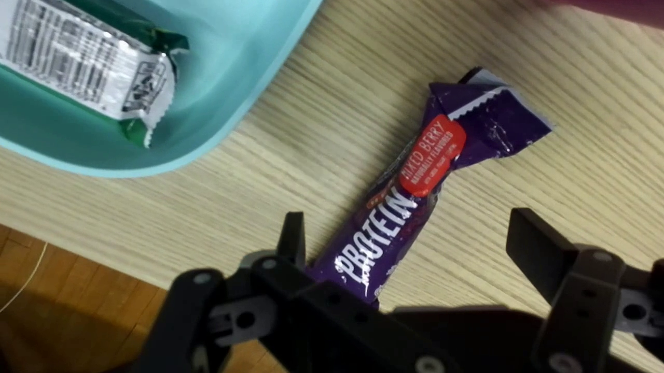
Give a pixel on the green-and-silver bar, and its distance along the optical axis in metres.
<88, 62>, 0.134 metres
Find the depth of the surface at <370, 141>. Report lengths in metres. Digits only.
0.189
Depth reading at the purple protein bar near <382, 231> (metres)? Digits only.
0.179
